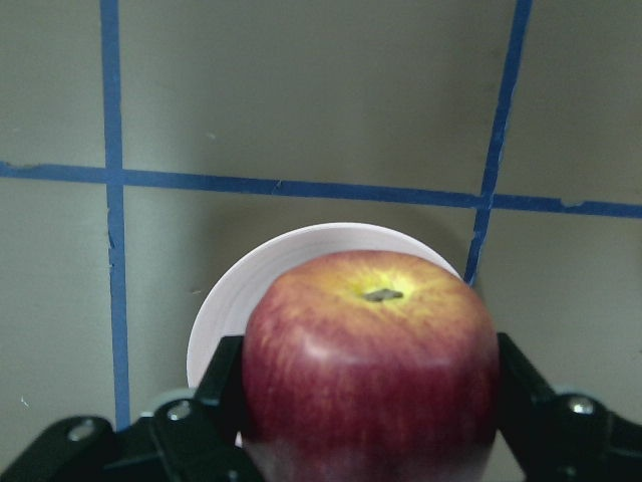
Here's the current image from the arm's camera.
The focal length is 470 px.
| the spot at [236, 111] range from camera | 28.5 cm |
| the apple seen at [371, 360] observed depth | 11.2 cm |
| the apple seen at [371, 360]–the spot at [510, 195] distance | 24.0 cm |
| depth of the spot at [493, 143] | 30.5 cm |
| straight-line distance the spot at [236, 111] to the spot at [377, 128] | 8.8 cm |
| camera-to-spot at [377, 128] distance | 29.6 cm |
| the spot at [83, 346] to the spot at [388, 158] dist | 24.1 cm |
